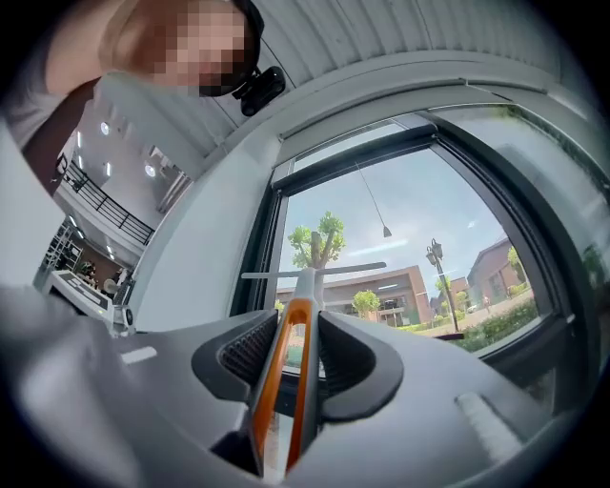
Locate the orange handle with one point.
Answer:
[302,389]

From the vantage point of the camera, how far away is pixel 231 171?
1.795ft

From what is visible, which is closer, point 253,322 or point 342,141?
point 253,322

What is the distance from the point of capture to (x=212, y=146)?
1416mm

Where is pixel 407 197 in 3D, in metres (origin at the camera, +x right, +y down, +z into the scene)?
(0.373, -0.151, 0.442)

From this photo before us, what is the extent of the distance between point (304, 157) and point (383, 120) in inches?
18.78

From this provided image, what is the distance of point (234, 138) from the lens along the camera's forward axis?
121.4cm

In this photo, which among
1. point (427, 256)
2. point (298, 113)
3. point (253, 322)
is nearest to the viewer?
point (253, 322)

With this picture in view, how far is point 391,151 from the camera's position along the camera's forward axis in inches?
19.38

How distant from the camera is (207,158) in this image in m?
1.419

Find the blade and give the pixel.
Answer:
(315, 271)

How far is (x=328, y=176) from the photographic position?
63.5 centimetres

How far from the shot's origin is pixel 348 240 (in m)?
0.480

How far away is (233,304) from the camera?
1.315 feet

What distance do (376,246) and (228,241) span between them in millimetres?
488

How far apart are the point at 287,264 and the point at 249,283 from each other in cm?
16.5

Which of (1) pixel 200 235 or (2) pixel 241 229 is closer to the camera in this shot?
(1) pixel 200 235

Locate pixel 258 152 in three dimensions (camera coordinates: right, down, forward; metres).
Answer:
(-0.263, -0.523, 0.766)

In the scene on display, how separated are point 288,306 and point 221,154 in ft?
6.024
